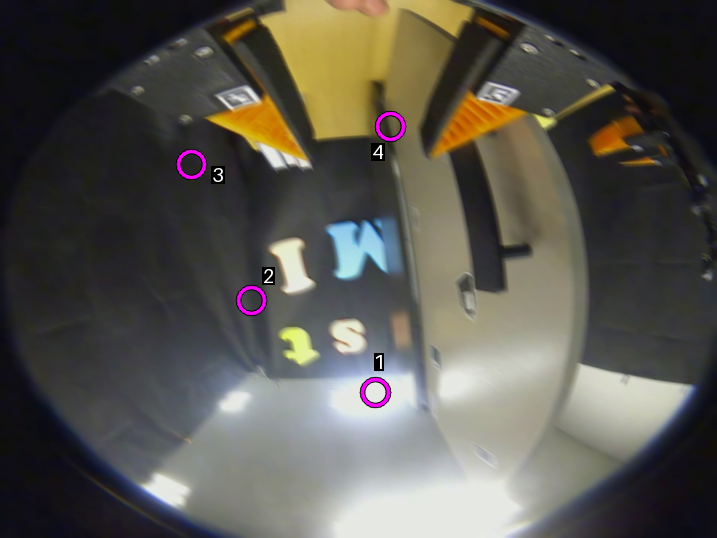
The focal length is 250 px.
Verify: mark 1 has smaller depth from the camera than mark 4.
No.
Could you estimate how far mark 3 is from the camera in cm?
Approx. 67.6 centimeters.
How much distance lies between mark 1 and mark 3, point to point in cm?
Approx. 183.0 centimeters.
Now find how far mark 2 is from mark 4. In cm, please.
Approx. 106.5 centimeters.
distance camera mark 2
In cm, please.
Approx. 111.9 centimeters.
